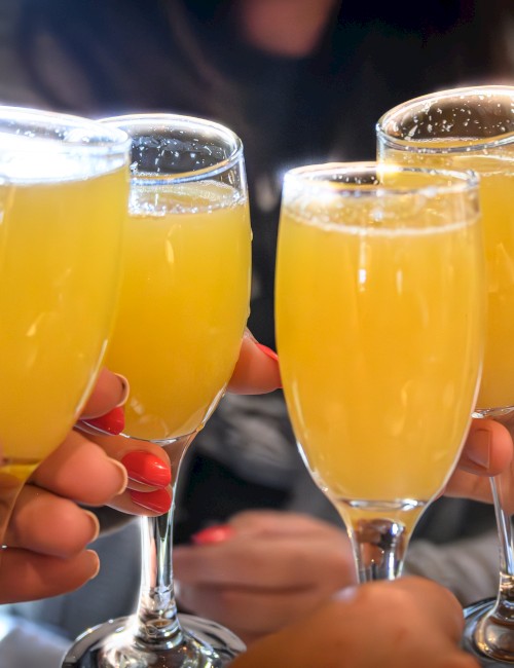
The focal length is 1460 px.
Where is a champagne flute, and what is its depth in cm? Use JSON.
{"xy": [380, 339], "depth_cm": 36.9}
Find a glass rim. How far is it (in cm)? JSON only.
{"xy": [380, 188], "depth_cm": 36.7}
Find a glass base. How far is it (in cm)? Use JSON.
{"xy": [146, 656], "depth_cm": 44.6}
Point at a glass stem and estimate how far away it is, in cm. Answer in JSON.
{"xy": [159, 567], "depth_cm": 45.5}
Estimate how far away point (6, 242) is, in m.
0.349
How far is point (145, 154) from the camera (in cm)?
45.3
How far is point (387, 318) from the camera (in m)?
0.368
